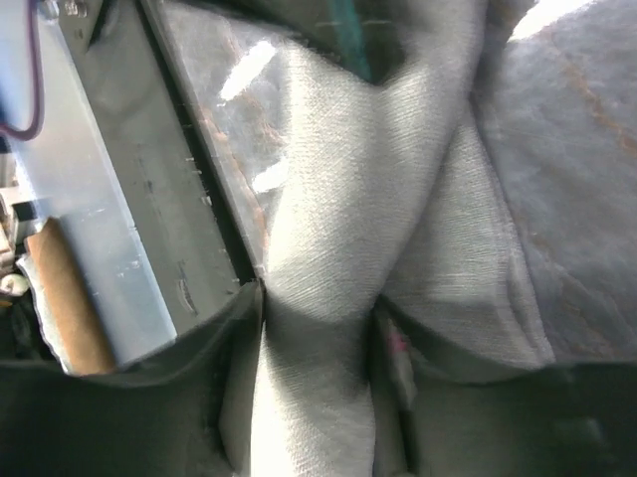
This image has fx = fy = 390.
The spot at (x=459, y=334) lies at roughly 12cm from the camera.
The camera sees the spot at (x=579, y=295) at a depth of 10cm.
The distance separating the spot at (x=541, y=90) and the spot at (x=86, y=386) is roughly 11cm.
